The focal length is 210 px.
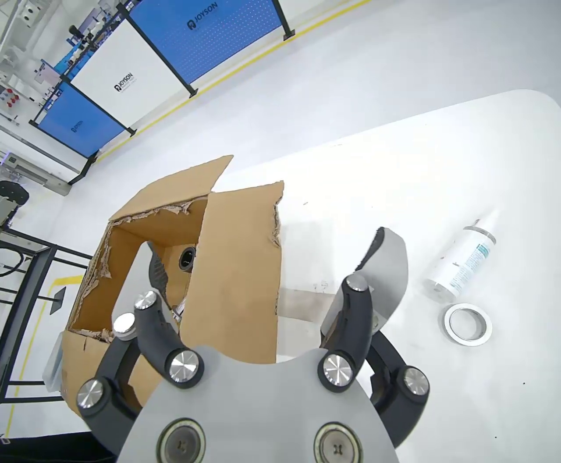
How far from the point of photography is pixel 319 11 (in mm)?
1968

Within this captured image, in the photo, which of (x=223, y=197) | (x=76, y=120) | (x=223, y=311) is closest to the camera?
(x=223, y=311)

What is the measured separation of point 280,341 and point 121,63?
11.690 feet

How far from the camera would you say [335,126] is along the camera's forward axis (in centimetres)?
137.1

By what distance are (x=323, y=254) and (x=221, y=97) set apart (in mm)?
2663

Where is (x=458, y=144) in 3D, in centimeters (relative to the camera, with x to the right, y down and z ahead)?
(32.0, -13.7, 32.8)

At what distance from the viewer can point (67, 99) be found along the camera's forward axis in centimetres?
282.7

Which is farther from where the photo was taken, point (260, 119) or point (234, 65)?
point (234, 65)

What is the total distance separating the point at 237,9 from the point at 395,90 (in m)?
1.895

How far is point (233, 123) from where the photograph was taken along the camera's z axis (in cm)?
204.0

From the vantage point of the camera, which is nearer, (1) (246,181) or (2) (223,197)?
(2) (223,197)

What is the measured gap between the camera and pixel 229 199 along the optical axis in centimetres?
30.8

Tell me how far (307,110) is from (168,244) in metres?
1.495

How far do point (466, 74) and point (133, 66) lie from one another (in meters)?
3.355

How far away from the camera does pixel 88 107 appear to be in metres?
2.954

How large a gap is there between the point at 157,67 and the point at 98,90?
0.991 meters

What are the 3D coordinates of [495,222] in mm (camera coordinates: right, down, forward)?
(297, -4, 250)

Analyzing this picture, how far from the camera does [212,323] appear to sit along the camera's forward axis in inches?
9.43

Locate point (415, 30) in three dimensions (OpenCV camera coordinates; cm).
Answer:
(106.7, -141.0, 135.8)

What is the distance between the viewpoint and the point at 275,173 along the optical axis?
20.05 inches

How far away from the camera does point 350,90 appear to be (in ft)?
4.697

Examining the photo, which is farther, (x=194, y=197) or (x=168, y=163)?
(x=168, y=163)

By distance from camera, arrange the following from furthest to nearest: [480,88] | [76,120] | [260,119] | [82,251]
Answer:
[76,120] > [82,251] > [260,119] > [480,88]
